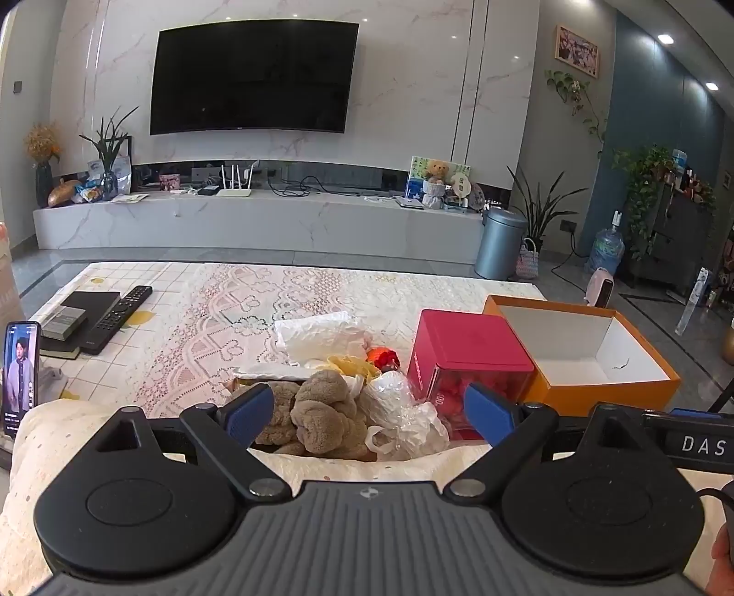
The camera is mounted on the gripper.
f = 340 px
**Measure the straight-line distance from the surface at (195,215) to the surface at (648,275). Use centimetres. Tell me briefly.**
Roughly 344 centimeters.

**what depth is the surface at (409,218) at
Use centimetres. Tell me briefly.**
Estimated at 190 centimeters.

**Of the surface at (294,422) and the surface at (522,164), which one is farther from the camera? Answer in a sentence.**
My answer is the surface at (522,164).

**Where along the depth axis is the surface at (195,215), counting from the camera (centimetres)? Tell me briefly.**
Depth: 175 centimeters.

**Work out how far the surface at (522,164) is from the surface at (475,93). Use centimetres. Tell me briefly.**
Looks like 59 centimeters.

